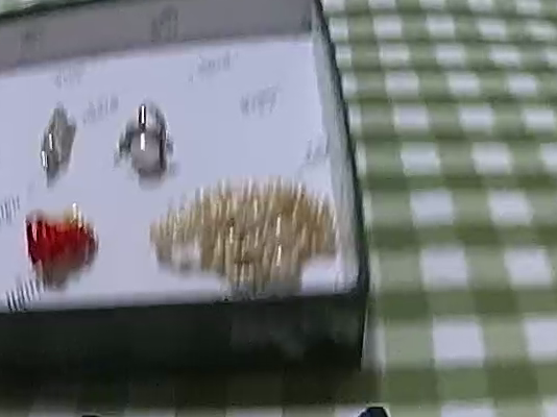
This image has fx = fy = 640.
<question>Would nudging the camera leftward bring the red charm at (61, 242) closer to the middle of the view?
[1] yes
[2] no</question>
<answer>1</answer>
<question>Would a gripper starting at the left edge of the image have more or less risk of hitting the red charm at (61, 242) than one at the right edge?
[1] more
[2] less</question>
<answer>1</answer>
